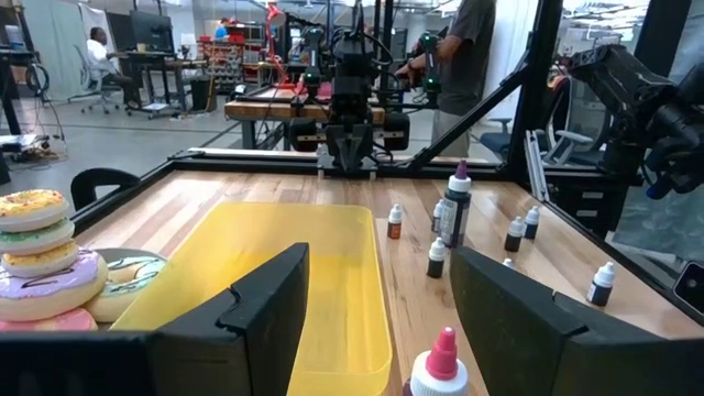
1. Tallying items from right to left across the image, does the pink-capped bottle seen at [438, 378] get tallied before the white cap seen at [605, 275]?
No
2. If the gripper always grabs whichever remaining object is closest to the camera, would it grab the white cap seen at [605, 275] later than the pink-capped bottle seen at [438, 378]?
Yes
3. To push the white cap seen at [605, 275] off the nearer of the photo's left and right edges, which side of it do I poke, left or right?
Left
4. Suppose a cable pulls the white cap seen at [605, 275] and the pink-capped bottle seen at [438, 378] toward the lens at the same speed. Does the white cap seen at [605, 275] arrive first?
No
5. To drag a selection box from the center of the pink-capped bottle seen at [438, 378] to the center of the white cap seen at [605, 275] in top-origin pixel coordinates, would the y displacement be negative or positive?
Negative
